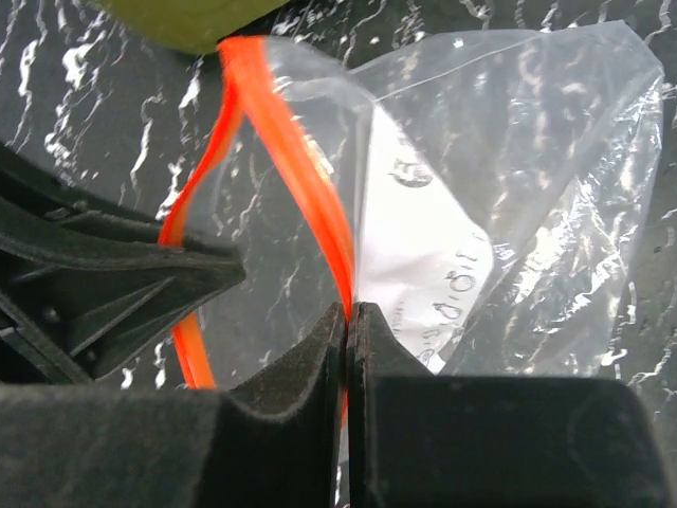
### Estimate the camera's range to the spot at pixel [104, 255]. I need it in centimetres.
Looks like 17.1 centimetres.

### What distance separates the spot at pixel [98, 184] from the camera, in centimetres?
Maybe 44.0 centimetres.

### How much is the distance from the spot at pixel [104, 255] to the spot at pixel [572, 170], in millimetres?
Around 315 millimetres, point to point.

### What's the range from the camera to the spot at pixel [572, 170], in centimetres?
It's about 33.4 centimetres away.

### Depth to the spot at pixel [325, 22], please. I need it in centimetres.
Roughly 39.2 centimetres.

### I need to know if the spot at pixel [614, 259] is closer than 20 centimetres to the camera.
No

